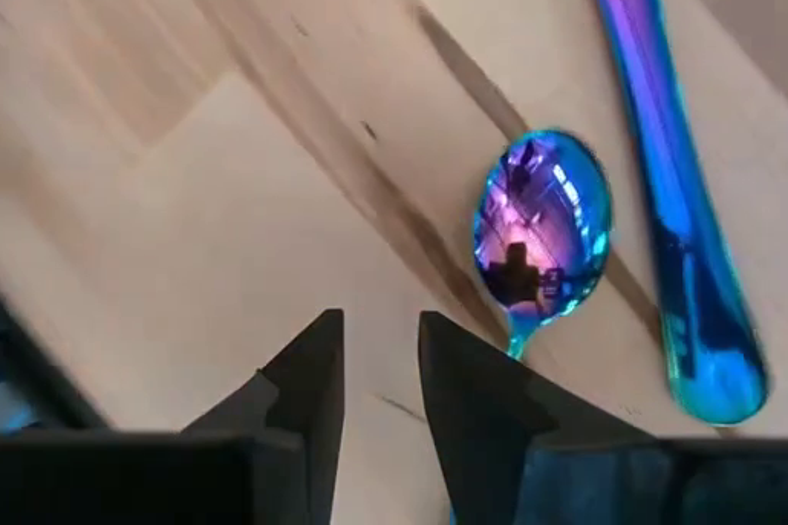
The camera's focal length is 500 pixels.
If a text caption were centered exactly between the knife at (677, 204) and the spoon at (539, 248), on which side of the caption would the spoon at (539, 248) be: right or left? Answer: Left
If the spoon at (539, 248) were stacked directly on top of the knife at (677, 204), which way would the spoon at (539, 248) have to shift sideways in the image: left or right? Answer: Right
